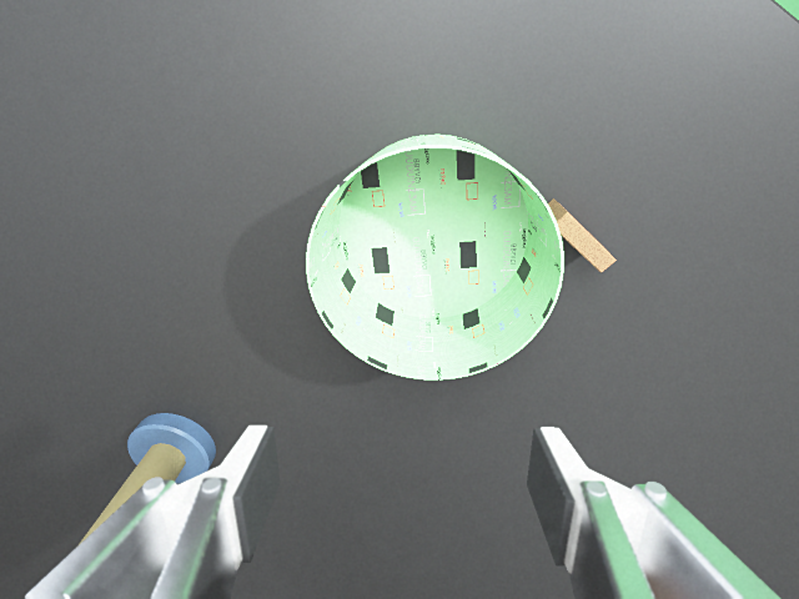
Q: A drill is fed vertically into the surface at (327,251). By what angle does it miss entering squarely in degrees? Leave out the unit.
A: 87
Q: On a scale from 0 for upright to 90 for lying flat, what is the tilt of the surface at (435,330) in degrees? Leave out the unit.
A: 3
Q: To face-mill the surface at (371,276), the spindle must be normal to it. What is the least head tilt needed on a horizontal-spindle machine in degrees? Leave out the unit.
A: 90
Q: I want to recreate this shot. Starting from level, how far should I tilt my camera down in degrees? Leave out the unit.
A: 62
